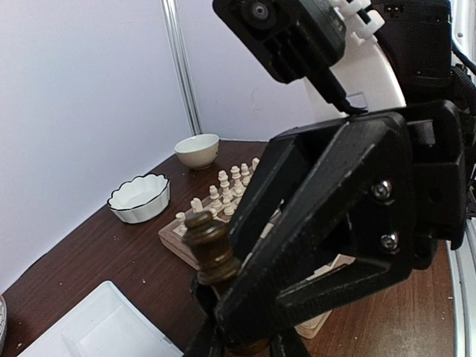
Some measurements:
> Please report the distance between the lens and the round-headed dark turned-wood chessman. In cm, please. Number only.
6.5
> How far does the hand need to go straight ahead to be even with the white divided tray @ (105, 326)? In cm, please. Number only.
9.7
> Which way is the white divided tray from the fingertips, left or right, and how far? In cm, please. Number only. Use signs: + is right.
-18.9
> left or right to line up w/ the round-headed dark turned-wood chessman?
left
> What vertical offset, in the gripper frame, lies between the white divided tray and the gripper's approach axis? In cm, please. Number only. Count up as positive.
-19.2
